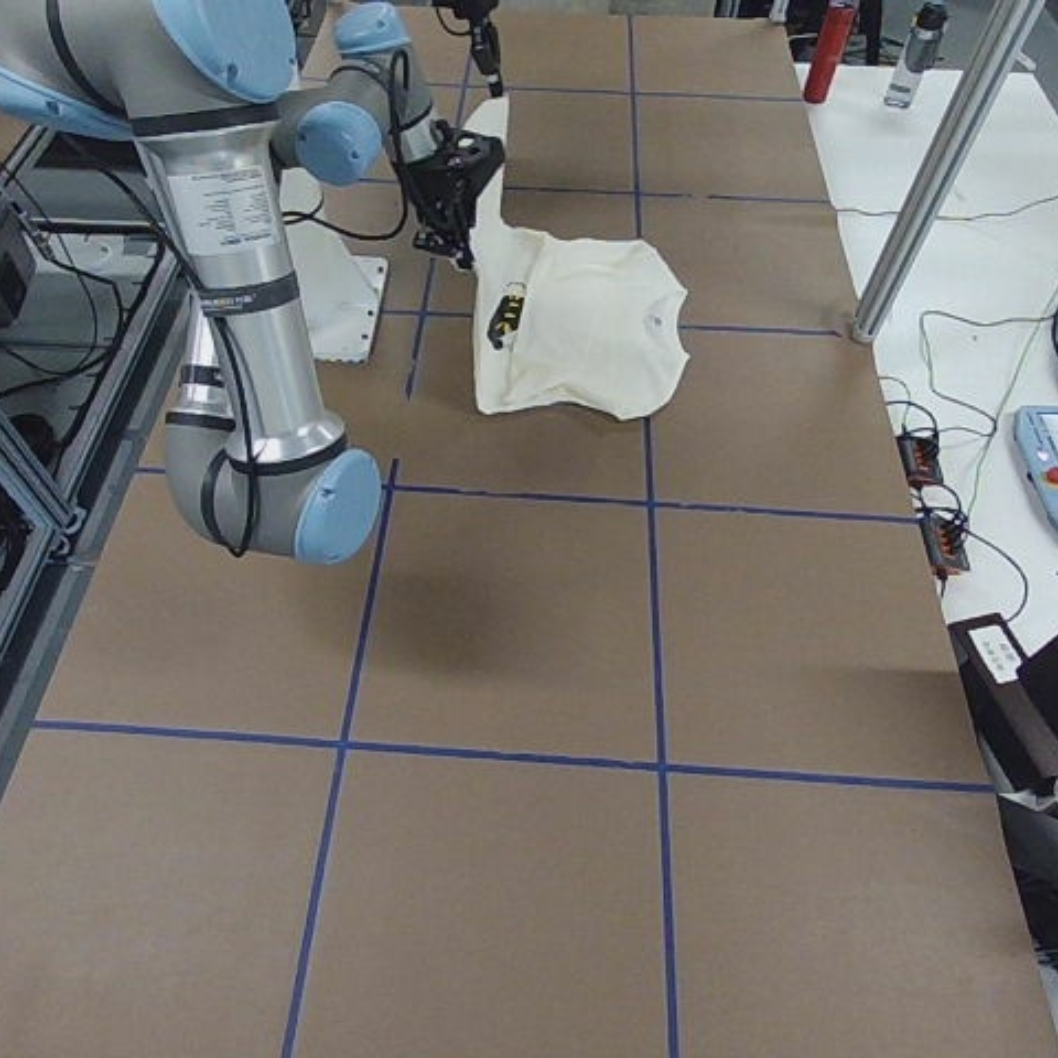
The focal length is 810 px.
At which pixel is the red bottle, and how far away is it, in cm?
(832, 40), 197.3 cm
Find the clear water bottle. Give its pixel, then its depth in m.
(920, 47), 1.970 m
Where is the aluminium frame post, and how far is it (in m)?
(944, 181), 1.164 m
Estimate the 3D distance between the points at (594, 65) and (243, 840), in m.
1.91
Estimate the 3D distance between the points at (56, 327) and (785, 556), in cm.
229.5
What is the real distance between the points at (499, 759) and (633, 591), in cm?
30.6
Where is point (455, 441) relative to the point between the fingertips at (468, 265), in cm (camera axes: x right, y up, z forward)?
-2.9, -22.2, 20.0
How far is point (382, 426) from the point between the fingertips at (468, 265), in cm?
32.7
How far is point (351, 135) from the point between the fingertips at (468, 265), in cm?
33.3
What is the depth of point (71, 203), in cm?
305.6
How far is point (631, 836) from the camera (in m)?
0.96
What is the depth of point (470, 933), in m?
0.90
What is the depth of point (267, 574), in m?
1.16
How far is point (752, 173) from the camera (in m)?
1.76
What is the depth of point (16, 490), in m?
1.97
